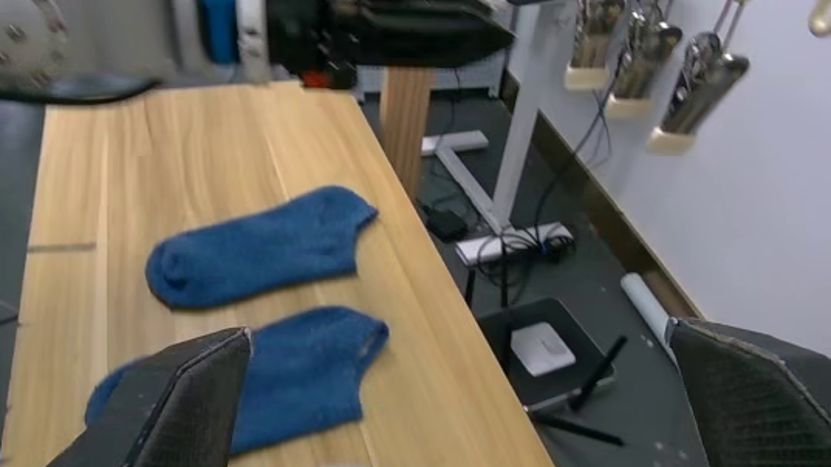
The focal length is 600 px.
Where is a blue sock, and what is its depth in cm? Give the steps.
Location: (297, 242)
Edge pixels: (146, 275), (367, 223)
Size in the image = sqrt((367 - 146)**2 + (275 - 223)**2) = 227 px
Real size ~ 17.1 cm
Depth = focal length * real size / size in the image = 600 * 17.1 / 227 = 45.2 cm
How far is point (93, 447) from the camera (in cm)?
6.6
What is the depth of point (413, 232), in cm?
49.4
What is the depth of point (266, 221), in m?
0.476
